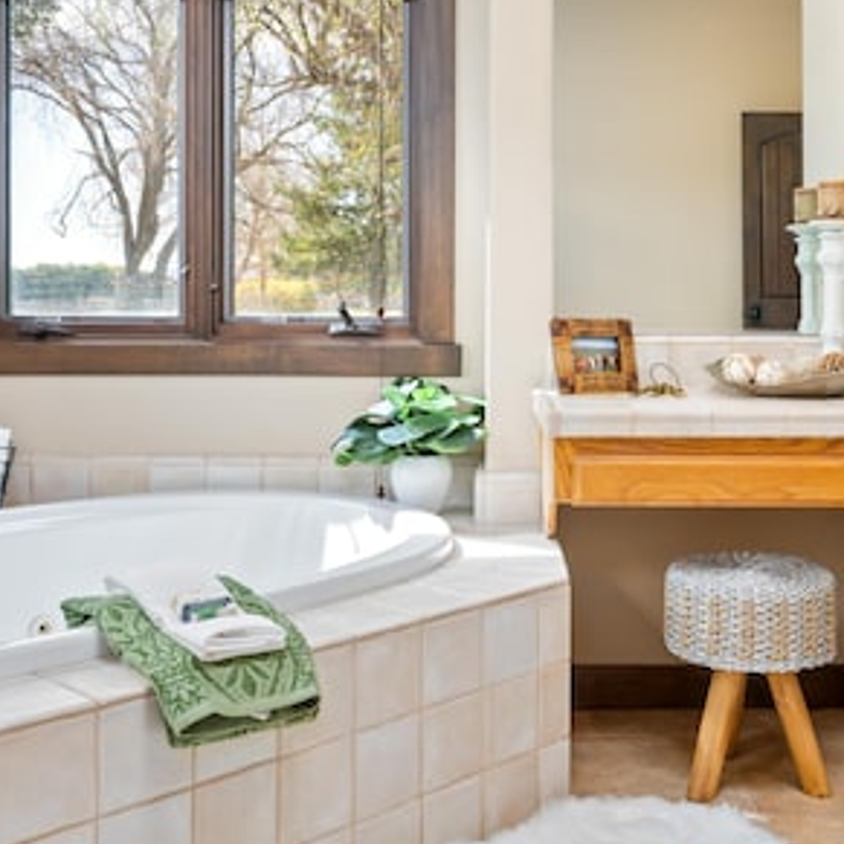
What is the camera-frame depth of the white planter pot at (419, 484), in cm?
317.6
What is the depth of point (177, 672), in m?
1.89
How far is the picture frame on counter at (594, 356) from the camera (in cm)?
306.1
